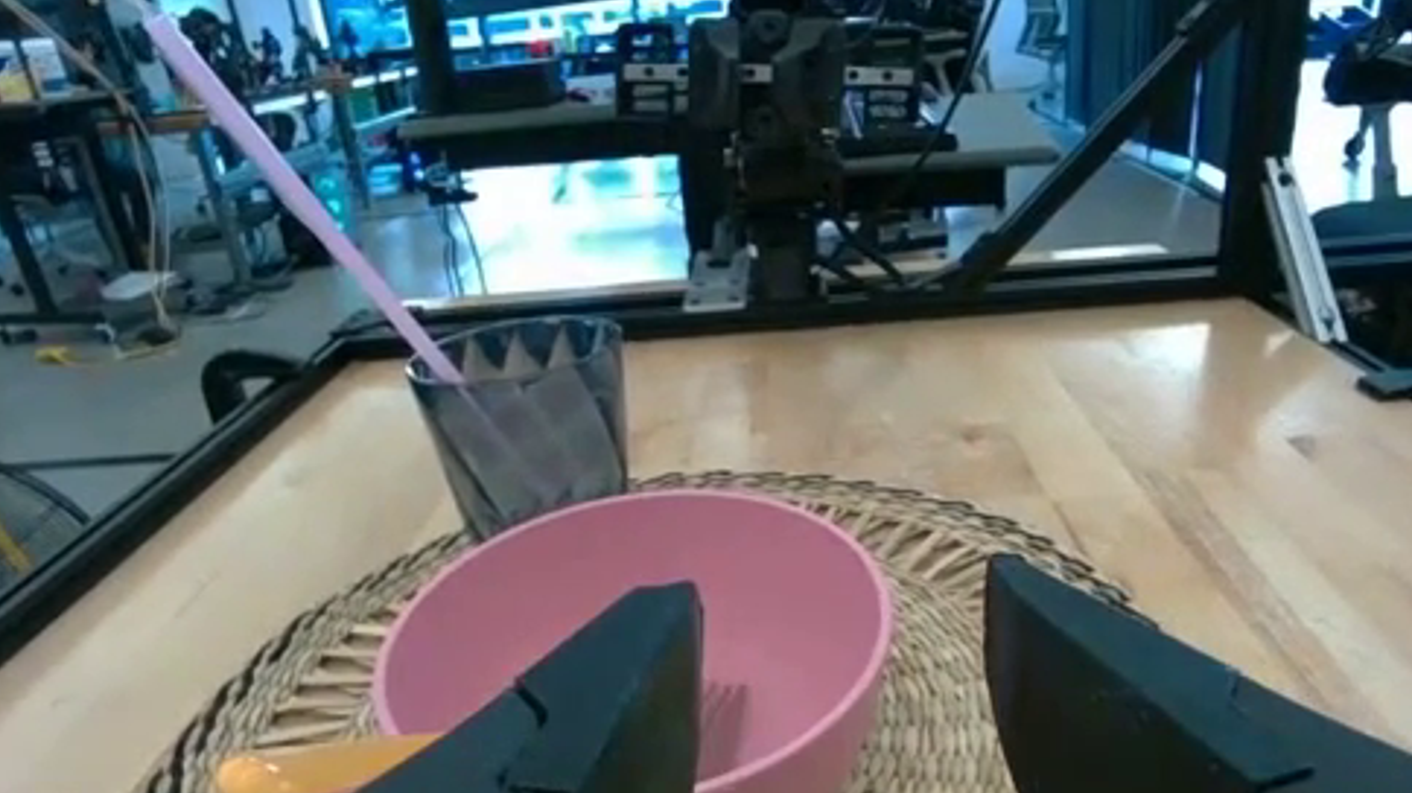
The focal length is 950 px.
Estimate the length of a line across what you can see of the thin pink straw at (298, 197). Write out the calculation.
Real size ≈ 14.8 cm
Edges: (149, 16), (451, 383)
Apparent size = sqrt((451 - 149)^2 + (383 - 16)^2) = 475 px
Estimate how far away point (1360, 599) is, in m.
0.373
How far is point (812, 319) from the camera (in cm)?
73.2
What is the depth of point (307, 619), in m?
0.415
